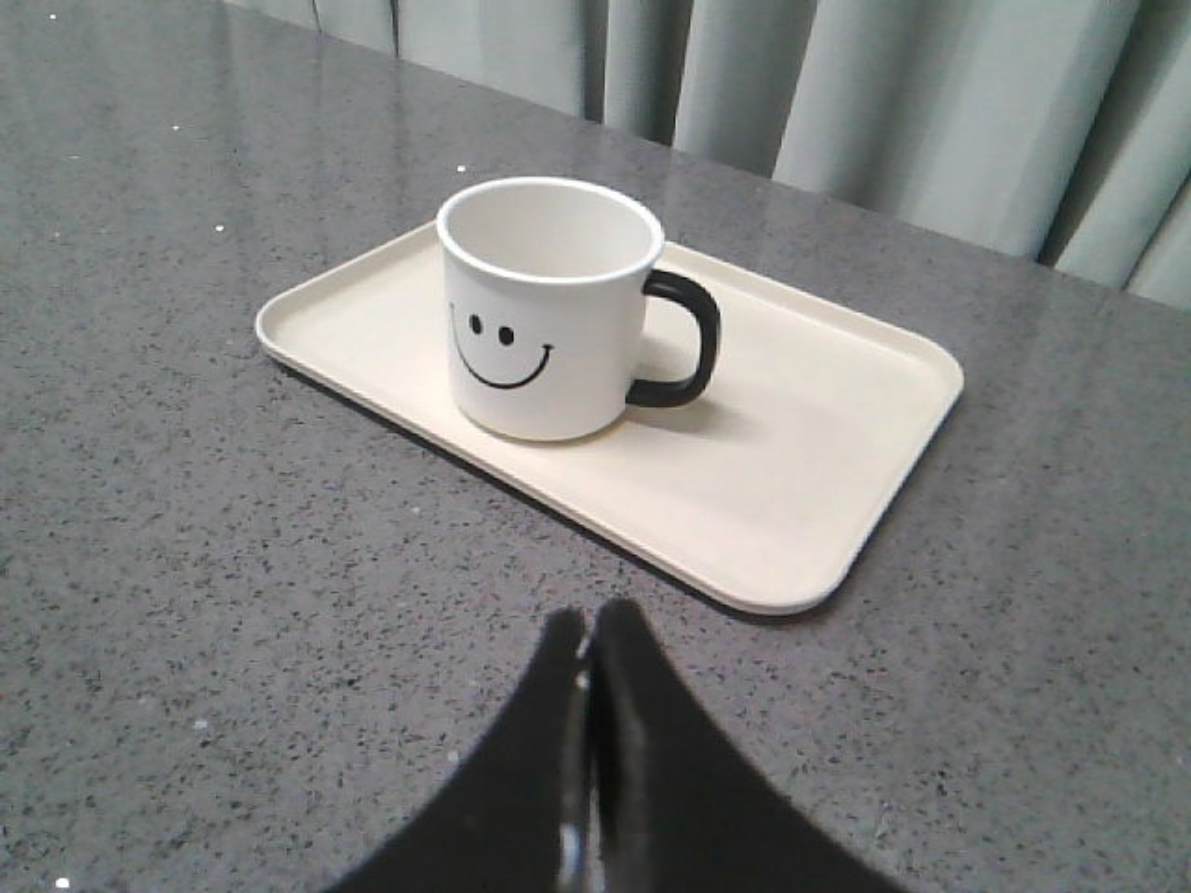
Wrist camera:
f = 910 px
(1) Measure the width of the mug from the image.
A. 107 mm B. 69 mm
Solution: A. 107 mm
